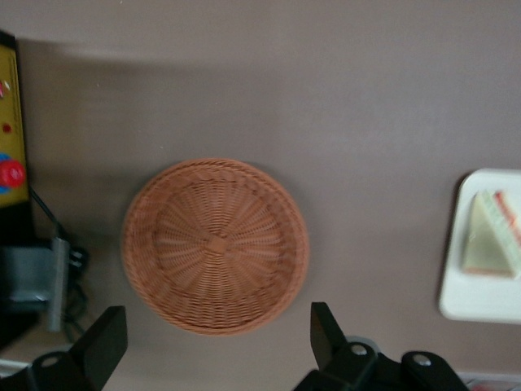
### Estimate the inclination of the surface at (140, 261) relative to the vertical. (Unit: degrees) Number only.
33

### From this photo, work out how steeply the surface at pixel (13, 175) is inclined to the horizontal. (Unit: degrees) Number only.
77

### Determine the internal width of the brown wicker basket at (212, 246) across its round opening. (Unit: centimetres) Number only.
27.6

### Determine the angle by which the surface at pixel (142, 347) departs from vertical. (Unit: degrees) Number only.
90

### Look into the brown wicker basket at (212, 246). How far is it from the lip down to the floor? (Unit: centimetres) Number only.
4.3

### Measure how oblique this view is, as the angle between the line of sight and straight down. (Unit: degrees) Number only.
10

